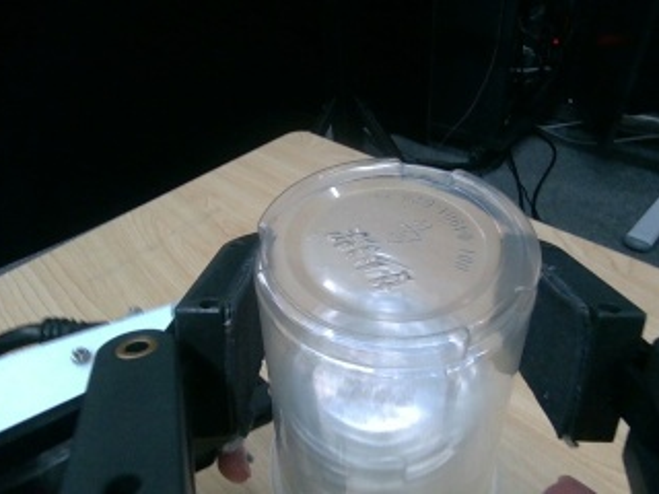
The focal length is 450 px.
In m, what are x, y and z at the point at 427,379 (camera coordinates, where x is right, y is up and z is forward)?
(0.016, -0.021, 0.070)

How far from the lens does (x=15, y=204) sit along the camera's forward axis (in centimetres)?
95.0

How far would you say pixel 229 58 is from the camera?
1156 mm

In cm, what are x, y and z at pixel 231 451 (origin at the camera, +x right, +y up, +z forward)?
(-3.7, -7.9, 17.2)

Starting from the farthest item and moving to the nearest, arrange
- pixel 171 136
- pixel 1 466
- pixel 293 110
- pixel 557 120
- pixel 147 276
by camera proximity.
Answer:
pixel 557 120, pixel 293 110, pixel 171 136, pixel 147 276, pixel 1 466

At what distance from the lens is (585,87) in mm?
1768

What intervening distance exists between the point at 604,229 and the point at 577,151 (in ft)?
1.60

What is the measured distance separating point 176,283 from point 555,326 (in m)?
0.38

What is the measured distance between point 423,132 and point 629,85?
24.74 inches

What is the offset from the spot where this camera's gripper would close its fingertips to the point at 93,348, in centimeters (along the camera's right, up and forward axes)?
(-7.2, -2.0, 0.4)

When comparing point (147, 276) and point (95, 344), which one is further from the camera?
point (147, 276)

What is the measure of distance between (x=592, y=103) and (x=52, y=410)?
1.97 m

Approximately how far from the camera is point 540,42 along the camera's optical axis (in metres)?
1.66

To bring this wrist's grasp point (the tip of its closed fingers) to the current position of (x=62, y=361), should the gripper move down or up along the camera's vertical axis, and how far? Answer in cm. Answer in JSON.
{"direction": "down", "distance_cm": 2.2}

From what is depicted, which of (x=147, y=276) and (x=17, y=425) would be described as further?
(x=147, y=276)

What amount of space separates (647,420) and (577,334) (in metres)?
0.01

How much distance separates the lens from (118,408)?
0.06m

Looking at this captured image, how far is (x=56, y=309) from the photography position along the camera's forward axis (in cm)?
39.8

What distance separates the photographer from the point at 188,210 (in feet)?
1.64

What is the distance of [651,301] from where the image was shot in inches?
13.50

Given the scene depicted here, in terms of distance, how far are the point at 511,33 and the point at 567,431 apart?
1483 mm

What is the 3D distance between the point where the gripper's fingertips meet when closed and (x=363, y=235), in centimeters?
2.8

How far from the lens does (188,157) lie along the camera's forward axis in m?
1.20

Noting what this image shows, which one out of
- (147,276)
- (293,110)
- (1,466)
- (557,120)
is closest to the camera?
(1,466)

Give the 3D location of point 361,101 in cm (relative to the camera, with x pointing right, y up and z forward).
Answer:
(10.9, 49.1, 150.9)

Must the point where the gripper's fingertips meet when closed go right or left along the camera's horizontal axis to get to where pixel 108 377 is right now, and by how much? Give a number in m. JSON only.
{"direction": "left", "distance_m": 0.042}

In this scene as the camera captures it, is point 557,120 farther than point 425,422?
Yes
